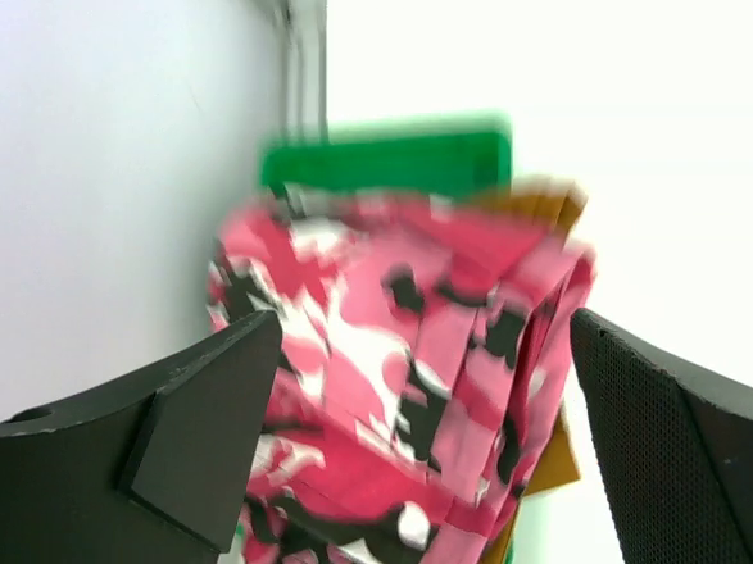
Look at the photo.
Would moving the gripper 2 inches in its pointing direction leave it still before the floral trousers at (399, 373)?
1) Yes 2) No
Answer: 1) Yes
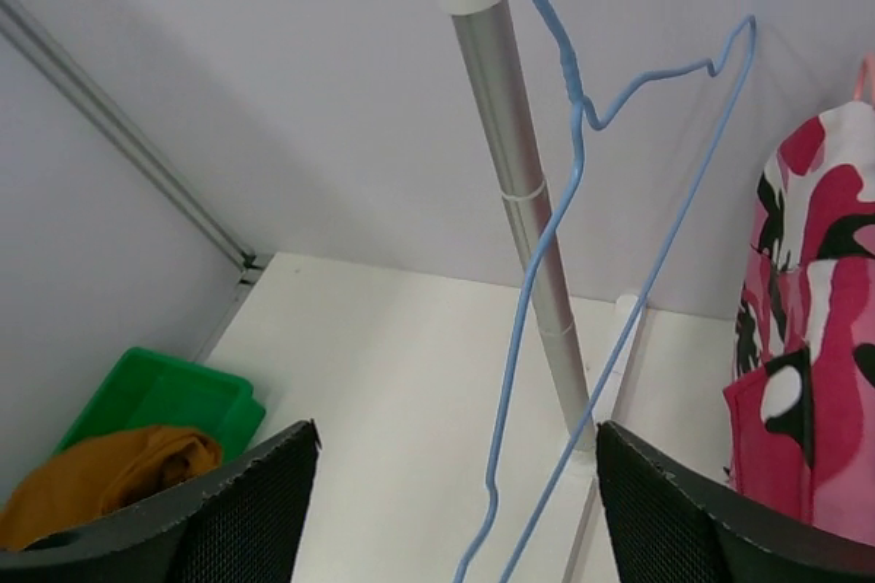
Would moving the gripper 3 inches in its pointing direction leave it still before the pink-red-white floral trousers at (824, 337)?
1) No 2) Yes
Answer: 2) Yes
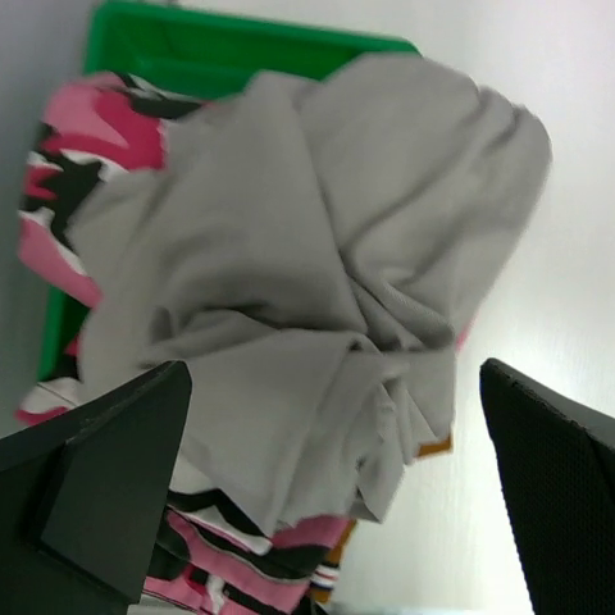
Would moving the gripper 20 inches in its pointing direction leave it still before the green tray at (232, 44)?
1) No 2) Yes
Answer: 1) No
